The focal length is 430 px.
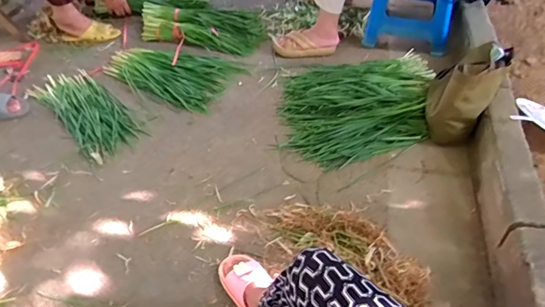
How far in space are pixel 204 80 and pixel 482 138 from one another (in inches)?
36.10

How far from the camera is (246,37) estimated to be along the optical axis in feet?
5.565

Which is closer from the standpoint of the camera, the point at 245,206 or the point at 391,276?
the point at 391,276

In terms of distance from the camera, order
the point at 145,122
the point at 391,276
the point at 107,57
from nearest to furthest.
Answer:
1. the point at 391,276
2. the point at 145,122
3. the point at 107,57

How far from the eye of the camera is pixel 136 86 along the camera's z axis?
149.3 cm

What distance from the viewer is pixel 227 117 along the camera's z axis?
139.3cm

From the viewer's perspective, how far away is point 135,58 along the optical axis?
1579mm

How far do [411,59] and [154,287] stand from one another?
1.100 metres

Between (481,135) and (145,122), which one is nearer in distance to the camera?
(481,135)

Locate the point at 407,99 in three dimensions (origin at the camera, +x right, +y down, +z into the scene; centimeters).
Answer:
(43.0, -17.3, 137.5)

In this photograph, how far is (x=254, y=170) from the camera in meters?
1.262

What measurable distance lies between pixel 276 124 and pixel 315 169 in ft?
0.714

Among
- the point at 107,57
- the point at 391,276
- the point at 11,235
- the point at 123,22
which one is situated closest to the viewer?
the point at 391,276

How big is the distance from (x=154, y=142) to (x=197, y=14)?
0.670 m

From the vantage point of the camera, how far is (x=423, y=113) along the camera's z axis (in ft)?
4.376

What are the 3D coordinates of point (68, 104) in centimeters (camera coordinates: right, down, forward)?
(-68.4, -16.3, 142.1)

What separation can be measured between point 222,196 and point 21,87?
889mm

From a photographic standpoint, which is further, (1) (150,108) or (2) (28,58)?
(2) (28,58)

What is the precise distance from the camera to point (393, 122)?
1.326 metres

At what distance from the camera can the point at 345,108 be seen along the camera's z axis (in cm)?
136.8

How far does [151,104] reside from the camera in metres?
1.448

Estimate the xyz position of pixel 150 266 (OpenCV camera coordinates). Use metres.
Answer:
(-0.298, 0.275, 1.041)

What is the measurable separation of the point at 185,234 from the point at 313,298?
0.607m
